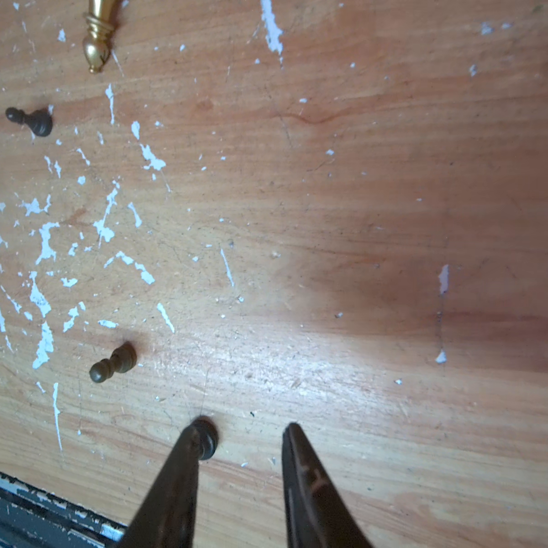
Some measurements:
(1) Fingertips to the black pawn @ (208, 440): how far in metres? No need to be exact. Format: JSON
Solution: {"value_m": 0.10}
